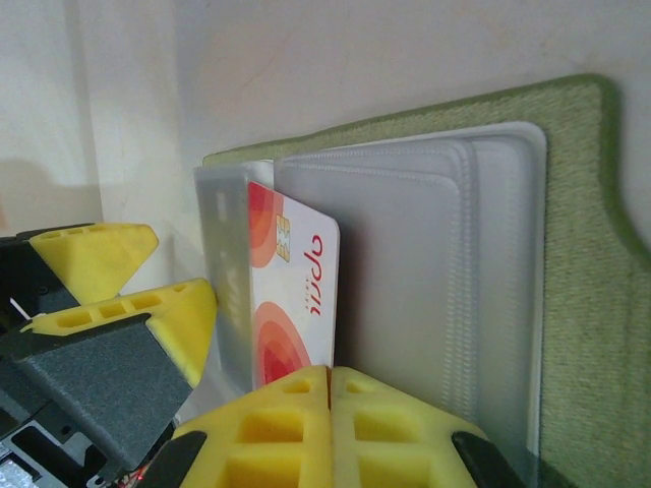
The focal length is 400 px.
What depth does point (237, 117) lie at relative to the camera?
0.491ft

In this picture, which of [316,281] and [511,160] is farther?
[316,281]

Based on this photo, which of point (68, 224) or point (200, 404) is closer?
point (200, 404)

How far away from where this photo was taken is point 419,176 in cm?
8.0

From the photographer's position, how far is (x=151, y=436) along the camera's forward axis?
141mm

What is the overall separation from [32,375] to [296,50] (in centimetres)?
12.1

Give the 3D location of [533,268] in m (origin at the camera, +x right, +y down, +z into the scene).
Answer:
(0.033, 0.004, 0.063)

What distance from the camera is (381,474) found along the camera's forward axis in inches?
2.36

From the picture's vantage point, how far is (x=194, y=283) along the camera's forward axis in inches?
6.31

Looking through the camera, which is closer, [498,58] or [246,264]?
[498,58]

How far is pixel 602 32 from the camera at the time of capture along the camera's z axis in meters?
0.053

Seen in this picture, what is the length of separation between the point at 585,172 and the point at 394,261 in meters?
0.040

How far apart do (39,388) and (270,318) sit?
73 mm

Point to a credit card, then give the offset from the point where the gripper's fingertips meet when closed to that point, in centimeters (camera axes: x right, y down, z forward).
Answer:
(293, 295), offset (-1.0, -1.9, 1.7)

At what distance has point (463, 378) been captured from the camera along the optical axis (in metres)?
0.075

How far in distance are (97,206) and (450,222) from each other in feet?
2.058

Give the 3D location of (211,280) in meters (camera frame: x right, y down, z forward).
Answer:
(-0.050, 0.016, 0.176)

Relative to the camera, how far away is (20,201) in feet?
1.746
